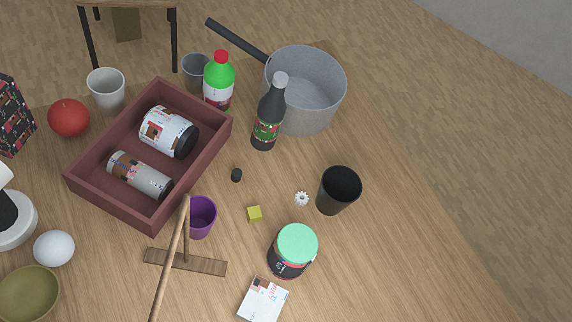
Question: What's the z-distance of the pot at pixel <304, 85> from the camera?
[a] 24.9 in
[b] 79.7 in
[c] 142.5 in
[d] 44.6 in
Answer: [d] 44.6 in

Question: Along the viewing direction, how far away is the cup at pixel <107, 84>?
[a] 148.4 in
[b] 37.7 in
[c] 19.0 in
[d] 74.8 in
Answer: [b] 37.7 in

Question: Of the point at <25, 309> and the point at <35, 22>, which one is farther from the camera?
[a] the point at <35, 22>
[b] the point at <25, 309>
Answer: [a] the point at <35, 22>

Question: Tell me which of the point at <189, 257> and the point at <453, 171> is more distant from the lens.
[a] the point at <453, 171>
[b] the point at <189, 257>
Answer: [a] the point at <453, 171>

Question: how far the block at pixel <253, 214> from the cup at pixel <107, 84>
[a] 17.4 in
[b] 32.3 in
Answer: [a] 17.4 in

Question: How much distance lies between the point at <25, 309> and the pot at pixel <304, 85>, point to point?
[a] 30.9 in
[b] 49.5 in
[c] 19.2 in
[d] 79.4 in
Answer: [a] 30.9 in

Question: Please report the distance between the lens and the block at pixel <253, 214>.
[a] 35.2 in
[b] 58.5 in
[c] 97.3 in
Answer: [a] 35.2 in

